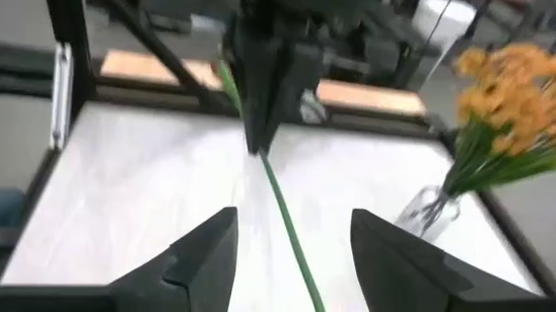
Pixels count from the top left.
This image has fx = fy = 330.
Tell me how far into the scene the spot at x=520, y=140 sits, measured from the camera. [inches]
13.4 inches.
Tell me how far into the scene the spot at x=249, y=244 sits, measured from the camera. [inches]
17.1 inches.
Tell me how far into the scene the spot at x=282, y=195 sits, measured from the camera. [inches]
20.1 inches.
Tell me how far into the scene the spot at x=56, y=86 sits, measured from the camera. [inches]
18.6 inches.
